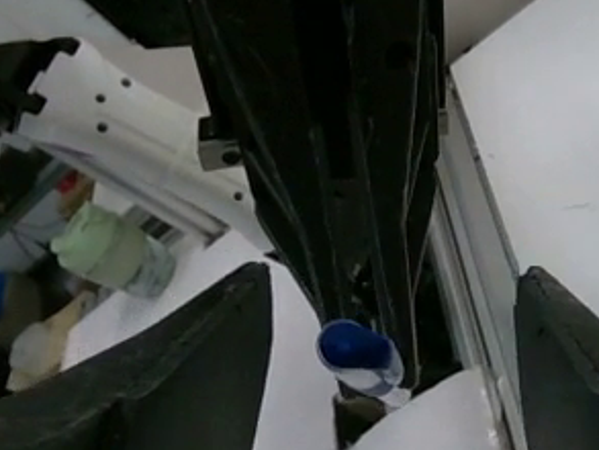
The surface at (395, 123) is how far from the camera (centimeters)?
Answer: About 19.9 centimeters.
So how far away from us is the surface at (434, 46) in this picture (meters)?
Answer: About 0.227 meters.
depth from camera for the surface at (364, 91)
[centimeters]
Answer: About 19.7 centimeters.
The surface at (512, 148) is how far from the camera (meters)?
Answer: About 0.686 meters.
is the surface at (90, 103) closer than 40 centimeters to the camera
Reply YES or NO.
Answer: NO.
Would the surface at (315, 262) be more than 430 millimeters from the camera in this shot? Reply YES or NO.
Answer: NO.
